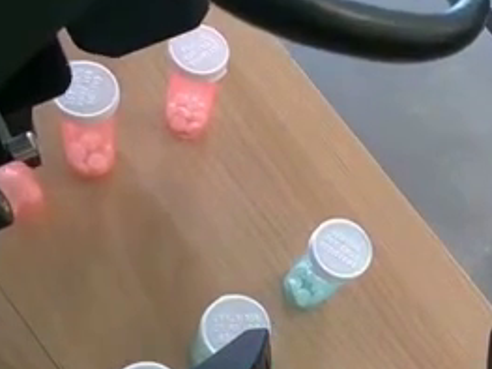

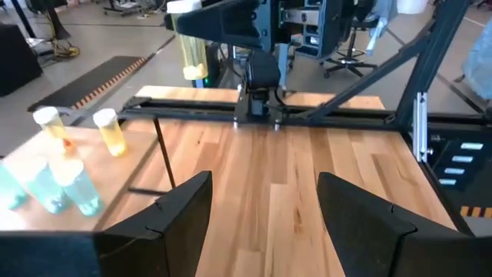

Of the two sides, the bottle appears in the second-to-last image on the right.
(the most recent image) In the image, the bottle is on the left.
